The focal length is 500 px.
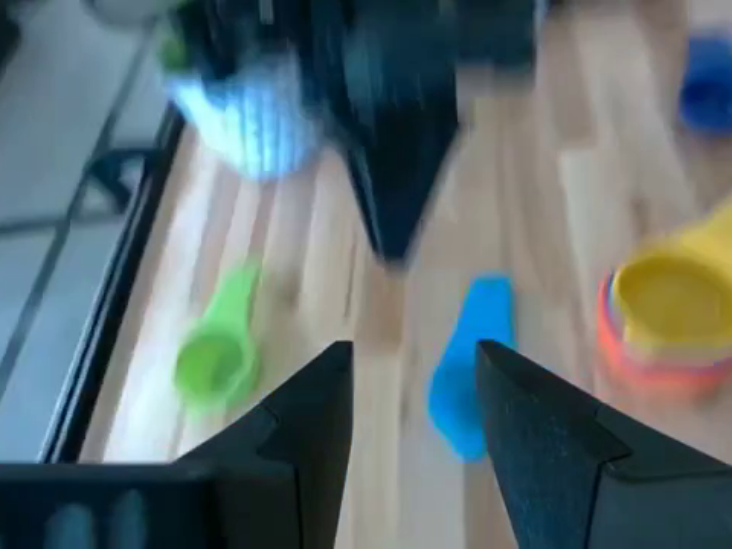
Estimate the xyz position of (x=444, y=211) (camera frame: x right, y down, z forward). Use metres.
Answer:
(0.068, -0.055, 0.429)

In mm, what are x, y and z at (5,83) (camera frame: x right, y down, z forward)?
(-2149, -1141, 2965)

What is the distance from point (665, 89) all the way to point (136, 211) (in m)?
0.53

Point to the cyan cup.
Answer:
(467, 383)

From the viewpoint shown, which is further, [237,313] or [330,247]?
[330,247]

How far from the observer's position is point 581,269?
36.5 cm

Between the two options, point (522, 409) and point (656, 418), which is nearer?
point (522, 409)

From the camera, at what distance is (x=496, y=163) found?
436 mm

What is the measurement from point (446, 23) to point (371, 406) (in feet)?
0.92

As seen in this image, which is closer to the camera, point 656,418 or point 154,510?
point 154,510

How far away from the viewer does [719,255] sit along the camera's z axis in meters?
0.27

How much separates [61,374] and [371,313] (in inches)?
66.36

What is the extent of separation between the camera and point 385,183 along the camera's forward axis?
0.21 meters

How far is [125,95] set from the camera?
2475 mm

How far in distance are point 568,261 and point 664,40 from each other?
0.25 meters

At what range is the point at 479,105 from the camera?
1.565 feet

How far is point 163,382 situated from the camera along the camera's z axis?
428 millimetres

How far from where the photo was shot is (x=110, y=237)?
1968 millimetres
